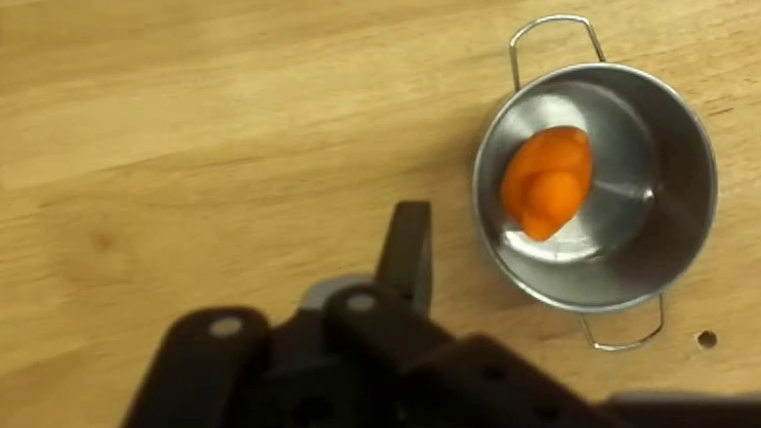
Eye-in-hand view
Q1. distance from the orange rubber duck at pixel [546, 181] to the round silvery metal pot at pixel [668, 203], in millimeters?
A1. 66 millimeters

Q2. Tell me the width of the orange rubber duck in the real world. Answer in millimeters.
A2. 34 millimeters

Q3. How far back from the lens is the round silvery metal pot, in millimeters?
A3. 331 millimeters

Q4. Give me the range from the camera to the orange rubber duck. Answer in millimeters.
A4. 298 millimeters

